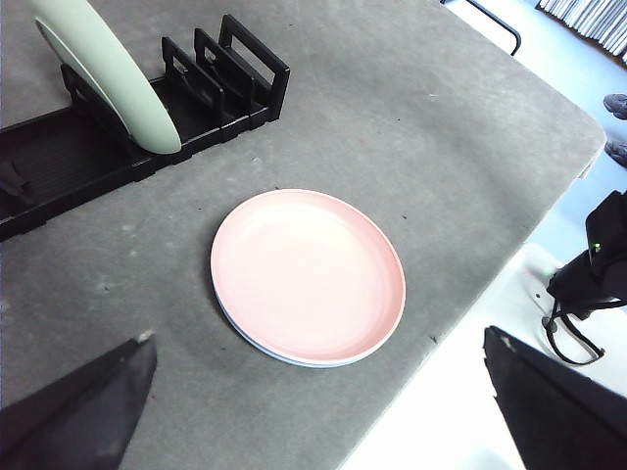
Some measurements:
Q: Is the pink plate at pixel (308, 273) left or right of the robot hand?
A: Left.
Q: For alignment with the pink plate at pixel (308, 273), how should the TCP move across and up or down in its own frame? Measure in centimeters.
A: 1 centimetre left and 13 centimetres down.
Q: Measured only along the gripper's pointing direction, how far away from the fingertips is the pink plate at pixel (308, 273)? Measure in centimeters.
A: Around 32 centimetres.
